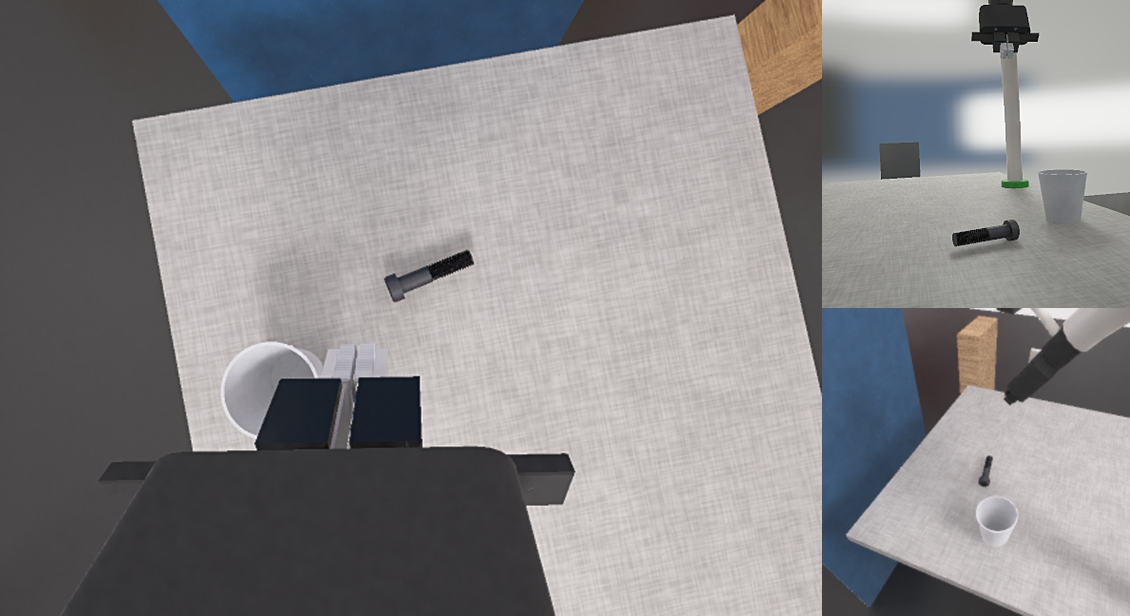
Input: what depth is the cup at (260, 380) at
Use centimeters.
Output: 40.0
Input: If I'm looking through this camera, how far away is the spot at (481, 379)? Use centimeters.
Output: 43.4
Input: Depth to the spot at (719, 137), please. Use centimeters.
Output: 45.2
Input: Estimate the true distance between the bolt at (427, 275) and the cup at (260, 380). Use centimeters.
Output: 21.1
